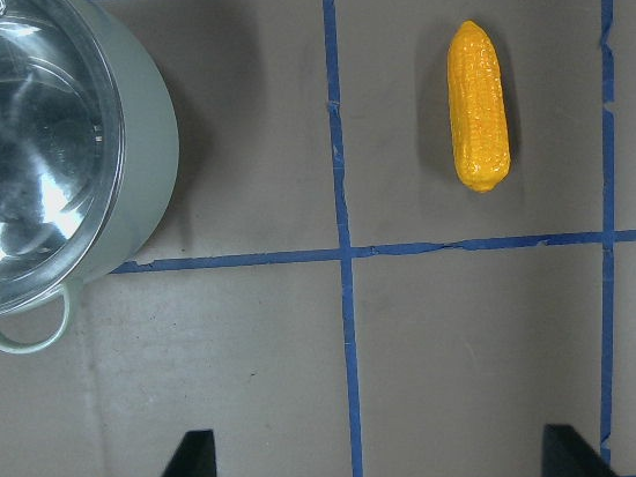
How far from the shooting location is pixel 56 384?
51.0cm

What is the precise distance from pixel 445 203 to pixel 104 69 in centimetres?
28.9

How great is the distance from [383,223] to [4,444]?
419 millimetres

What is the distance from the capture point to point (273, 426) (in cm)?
50.5

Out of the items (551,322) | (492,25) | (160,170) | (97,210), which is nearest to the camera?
(97,210)

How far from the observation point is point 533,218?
46.9cm

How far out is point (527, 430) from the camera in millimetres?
494

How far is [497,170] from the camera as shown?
1.393 feet

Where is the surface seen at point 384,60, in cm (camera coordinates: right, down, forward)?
(5.7, -15.3, 45.9)

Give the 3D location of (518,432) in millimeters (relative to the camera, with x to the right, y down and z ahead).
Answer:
(189, 183, 494)

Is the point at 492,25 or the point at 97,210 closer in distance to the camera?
the point at 97,210

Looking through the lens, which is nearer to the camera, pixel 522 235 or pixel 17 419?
pixel 522 235

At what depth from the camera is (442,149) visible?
1.530ft

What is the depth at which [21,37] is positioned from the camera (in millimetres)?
411

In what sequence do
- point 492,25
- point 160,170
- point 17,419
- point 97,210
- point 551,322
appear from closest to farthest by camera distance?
point 97,210 < point 160,170 < point 492,25 < point 551,322 < point 17,419

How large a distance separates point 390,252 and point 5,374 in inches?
14.89

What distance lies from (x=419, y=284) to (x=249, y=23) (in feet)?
0.892

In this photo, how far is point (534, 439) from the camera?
49.4 cm

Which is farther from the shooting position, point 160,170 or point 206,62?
point 206,62

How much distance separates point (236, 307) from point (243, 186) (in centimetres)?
11.1

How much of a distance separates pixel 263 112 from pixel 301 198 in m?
0.081

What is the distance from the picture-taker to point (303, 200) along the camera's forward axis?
0.477 m

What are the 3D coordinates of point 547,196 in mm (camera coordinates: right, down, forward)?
(204, -37, 467)
